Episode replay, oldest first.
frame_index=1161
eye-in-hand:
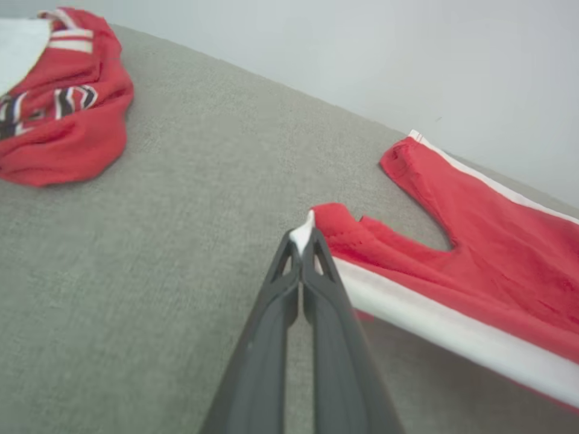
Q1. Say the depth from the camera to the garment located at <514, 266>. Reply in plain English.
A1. That's 24.5 cm.

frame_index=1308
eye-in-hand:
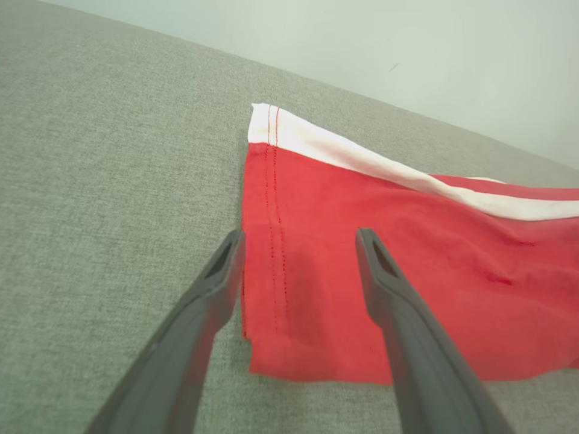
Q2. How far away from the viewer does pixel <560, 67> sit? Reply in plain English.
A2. About 51.2 cm from the camera.

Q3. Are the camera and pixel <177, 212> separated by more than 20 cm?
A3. no

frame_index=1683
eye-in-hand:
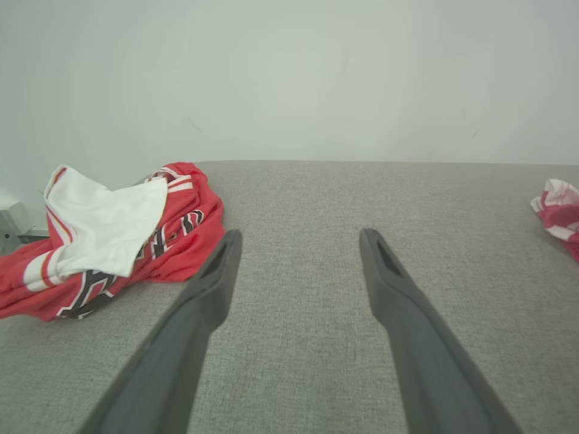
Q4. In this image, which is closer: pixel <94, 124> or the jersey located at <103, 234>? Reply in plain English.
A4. The jersey located at <103, 234> is nearer the lens.

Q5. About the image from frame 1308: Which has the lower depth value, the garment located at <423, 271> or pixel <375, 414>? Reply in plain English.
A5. Going with pixel <375, 414>.

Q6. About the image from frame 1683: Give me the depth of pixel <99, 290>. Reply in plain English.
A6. 21.9 cm or so.

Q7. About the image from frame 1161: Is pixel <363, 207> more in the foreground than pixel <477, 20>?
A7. yes

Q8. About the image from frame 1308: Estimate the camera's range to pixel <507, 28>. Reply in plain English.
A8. Roughly 46.4 cm.

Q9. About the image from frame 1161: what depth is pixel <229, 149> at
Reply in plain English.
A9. 23.5 cm, roughly.

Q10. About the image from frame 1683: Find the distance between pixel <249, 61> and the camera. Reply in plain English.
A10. Approximately 57.4 cm.

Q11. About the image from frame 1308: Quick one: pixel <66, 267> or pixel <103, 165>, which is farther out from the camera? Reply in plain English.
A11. That's pixel <103, 165>.

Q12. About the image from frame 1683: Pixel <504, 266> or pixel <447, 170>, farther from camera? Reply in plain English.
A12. Farther: pixel <447, 170>

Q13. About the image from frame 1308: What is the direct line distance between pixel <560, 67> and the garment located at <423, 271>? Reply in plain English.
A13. Estimated: 62.0 cm.

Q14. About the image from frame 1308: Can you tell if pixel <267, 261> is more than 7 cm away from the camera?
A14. yes

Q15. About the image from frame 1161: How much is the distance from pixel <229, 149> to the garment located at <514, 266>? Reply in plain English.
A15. roughly 26.2 cm

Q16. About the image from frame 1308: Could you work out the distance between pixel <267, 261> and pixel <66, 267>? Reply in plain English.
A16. Estimated: 8.9 cm.

